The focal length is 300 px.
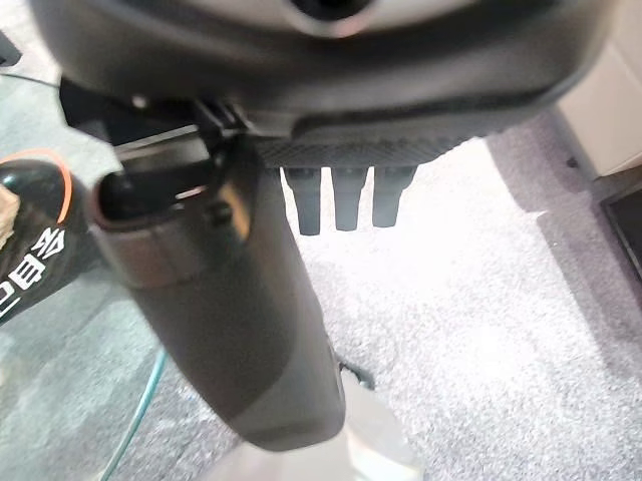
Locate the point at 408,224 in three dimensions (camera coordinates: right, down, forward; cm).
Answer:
(18.9, -5.0, 64.8)

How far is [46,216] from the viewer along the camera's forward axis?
0.299 meters

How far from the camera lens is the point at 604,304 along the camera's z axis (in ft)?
1.901

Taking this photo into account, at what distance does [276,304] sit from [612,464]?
2.467ft

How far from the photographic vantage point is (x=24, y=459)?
1.866 feet

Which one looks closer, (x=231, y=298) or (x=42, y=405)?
(x=231, y=298)

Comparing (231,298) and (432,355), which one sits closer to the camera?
(231,298)

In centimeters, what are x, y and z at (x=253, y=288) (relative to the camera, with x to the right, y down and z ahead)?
(-1.5, 0.9, 6.7)

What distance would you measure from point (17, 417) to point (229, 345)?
0.844m

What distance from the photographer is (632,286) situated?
58.6 cm

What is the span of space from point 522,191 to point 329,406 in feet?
2.405

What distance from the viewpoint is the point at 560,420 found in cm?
52.5

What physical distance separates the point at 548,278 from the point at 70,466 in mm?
993

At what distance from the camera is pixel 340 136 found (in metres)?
0.061

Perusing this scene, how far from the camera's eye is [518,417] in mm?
530

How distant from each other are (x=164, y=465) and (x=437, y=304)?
60.1 centimetres

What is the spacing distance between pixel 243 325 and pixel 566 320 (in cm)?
71.1

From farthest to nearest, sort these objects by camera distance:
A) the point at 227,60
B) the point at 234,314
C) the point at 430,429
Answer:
the point at 430,429
the point at 234,314
the point at 227,60

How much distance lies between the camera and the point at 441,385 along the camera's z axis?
0.552 meters

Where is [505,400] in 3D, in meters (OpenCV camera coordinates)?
(0.329, 0.272, 0.539)

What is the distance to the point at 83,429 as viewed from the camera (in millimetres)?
583

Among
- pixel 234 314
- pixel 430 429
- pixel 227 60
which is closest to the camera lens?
pixel 227 60

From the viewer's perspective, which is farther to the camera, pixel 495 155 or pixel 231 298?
pixel 495 155
